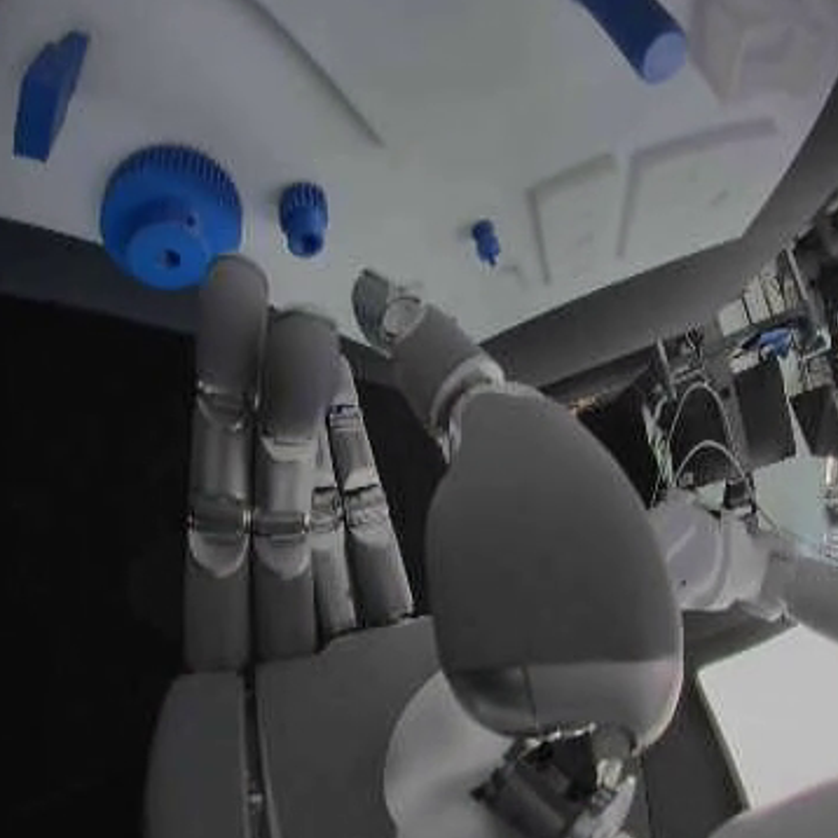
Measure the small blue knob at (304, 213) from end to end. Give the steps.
Real size ≈ 2.6 cm
Edges: (304, 183), (304, 256)
Apparent size = 256 - 183 = 73 px
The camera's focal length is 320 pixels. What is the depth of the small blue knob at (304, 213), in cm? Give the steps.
Depth = focal length * real size / apparent size = 320 * 2.6 / 73 = 11.4 cm
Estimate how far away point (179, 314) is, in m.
0.165
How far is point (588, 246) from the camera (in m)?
0.195
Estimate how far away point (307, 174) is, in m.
0.110
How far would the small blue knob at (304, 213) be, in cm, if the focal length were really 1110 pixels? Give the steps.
Depth = focal length * real size / apparent size = 1110 * 2.6 / 73 = 39.5 cm
